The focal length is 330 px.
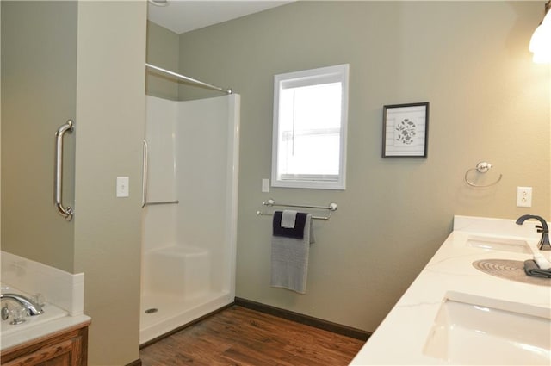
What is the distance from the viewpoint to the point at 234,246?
2953 mm

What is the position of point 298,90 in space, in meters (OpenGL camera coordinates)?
(0.19, 0.76, -2.69)

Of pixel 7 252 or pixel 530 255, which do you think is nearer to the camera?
pixel 530 255

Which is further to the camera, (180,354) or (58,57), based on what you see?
(180,354)

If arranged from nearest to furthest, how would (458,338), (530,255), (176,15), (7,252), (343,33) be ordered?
(458,338)
(530,255)
(7,252)
(343,33)
(176,15)

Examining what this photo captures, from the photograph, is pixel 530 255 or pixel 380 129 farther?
pixel 380 129

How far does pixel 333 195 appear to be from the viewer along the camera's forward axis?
8.13ft

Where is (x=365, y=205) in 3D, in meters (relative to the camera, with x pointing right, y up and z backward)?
(0.65, -0.16, -2.35)

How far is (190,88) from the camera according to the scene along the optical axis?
10.8 feet

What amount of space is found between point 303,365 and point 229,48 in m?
2.62

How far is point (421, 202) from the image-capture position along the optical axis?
216 centimetres

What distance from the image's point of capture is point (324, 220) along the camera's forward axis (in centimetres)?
252

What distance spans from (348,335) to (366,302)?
291 mm

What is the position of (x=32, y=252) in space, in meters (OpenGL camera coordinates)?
(-1.35, -0.39, -1.82)

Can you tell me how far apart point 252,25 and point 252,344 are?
8.43 feet

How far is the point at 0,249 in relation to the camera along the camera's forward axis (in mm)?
2008

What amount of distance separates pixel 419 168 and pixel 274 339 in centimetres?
156

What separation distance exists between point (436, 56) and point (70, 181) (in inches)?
88.8

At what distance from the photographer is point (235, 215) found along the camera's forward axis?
2.95 meters

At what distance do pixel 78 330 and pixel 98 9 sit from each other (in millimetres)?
1586

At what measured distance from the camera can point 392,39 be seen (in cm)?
224

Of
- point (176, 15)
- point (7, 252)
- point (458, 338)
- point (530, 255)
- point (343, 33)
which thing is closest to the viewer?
point (458, 338)

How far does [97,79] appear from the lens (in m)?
1.68
